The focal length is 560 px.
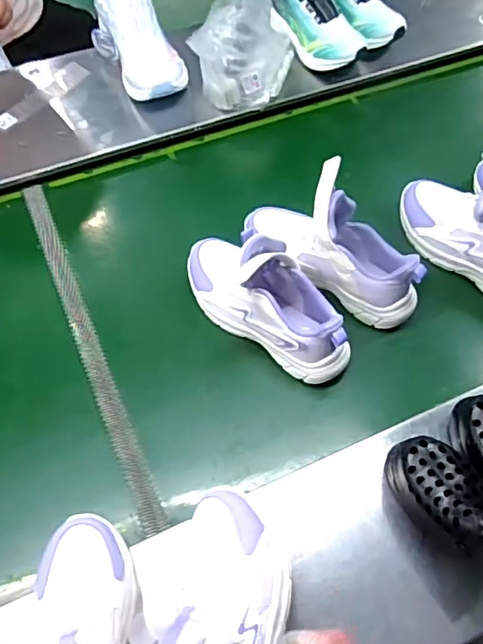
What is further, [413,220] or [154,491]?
[413,220]

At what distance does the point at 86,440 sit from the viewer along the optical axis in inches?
27.26

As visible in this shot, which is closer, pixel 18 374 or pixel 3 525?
pixel 3 525

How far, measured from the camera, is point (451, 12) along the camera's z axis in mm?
1082

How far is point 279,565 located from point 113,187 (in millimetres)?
618

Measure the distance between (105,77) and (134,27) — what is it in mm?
129

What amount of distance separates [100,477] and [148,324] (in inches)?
7.96

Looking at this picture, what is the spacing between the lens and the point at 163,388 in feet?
2.318

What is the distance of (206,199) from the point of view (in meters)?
0.891

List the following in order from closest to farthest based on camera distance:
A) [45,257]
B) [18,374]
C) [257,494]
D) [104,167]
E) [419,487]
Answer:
[419,487]
[257,494]
[18,374]
[45,257]
[104,167]

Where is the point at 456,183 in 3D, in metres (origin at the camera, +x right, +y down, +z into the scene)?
(0.342, -0.217, 0.879)

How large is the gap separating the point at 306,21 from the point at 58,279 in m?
0.573

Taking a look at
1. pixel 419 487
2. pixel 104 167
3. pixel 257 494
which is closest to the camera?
pixel 419 487

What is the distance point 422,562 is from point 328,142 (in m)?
0.677

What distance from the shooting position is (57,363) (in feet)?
2.453

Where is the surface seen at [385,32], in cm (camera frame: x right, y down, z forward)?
(23.4, -46.3, 92.5)

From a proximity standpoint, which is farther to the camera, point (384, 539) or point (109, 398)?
point (109, 398)

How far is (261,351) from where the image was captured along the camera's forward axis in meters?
0.735

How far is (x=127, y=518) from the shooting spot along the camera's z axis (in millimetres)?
635

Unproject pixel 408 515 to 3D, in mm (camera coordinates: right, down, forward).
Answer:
(186, 216, 595)

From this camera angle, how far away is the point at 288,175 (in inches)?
36.14

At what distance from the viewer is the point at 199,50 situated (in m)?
0.917

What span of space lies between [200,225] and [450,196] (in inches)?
14.26
